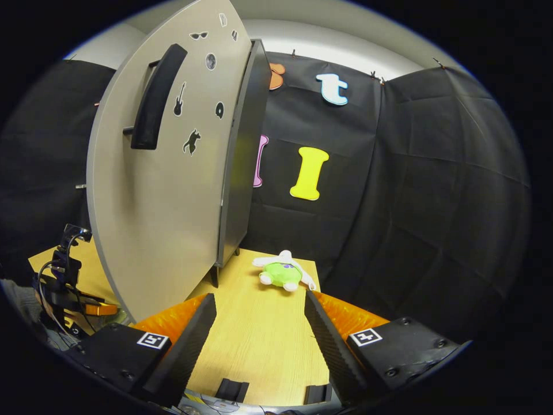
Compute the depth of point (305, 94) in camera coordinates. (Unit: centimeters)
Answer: 79.3
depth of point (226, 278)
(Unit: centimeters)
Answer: 55.9
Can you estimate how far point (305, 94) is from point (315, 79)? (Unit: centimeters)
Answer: 15.7
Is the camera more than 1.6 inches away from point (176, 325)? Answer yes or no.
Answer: Yes
